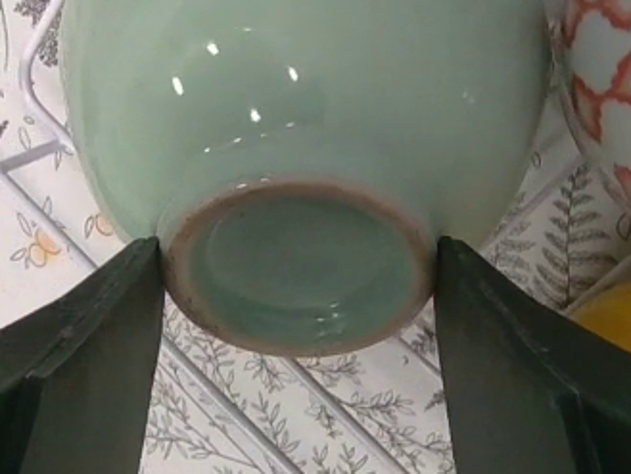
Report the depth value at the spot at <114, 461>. 0.110 m.
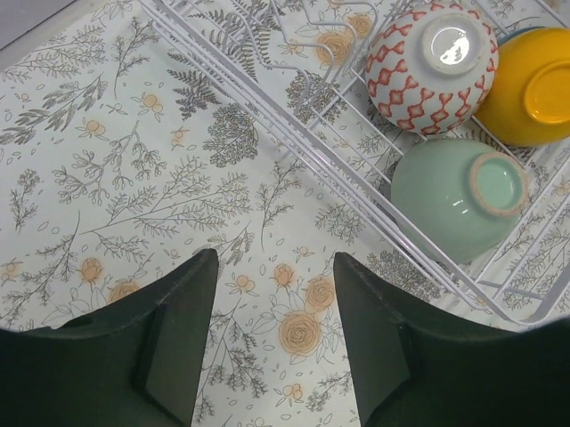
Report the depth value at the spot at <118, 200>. 0.320 m.
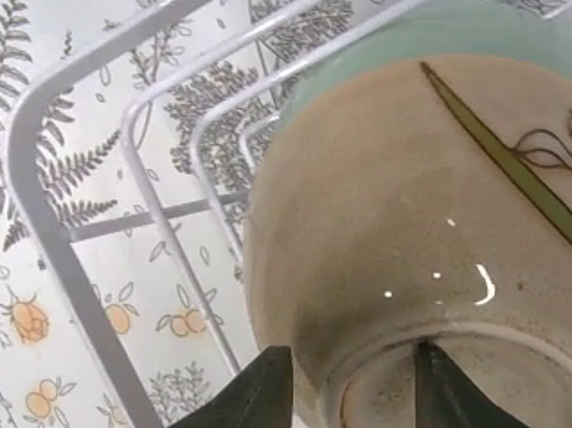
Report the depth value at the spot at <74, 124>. 0.300 m.
